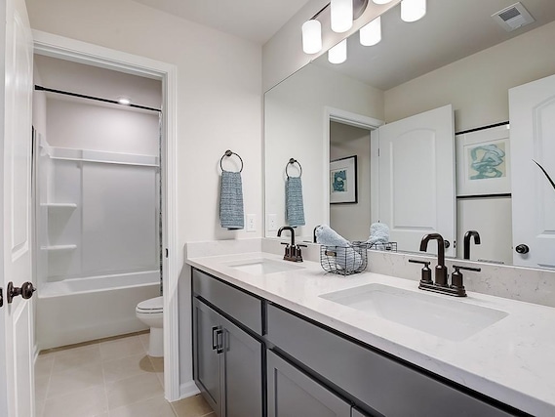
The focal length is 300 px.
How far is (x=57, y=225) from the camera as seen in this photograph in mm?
2912

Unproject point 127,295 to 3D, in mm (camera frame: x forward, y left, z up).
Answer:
(2689, 1392, -803)

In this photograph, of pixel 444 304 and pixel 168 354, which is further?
pixel 168 354

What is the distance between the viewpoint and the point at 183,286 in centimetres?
185

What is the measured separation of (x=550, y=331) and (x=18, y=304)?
165 centimetres

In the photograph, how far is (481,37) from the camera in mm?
1095

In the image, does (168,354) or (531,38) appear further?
(168,354)

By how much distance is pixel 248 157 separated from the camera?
2.11 m

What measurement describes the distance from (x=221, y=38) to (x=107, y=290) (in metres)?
2.28

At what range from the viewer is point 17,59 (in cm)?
105

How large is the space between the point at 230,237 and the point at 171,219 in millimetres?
429

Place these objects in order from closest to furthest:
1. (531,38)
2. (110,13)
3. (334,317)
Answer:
(334,317), (531,38), (110,13)

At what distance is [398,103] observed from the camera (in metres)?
1.39

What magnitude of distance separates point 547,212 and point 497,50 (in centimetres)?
57

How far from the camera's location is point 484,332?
719 mm

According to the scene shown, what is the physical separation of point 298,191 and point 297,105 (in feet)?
1.87

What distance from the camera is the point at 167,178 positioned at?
1.80 meters

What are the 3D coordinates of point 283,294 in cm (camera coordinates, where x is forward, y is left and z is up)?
(103, -2, -30)

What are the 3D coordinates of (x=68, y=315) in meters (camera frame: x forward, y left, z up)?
(2.42, 1.76, -0.90)

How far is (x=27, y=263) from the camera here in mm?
1283

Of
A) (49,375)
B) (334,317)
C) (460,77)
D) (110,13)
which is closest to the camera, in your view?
(334,317)

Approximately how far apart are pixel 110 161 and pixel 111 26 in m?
1.87
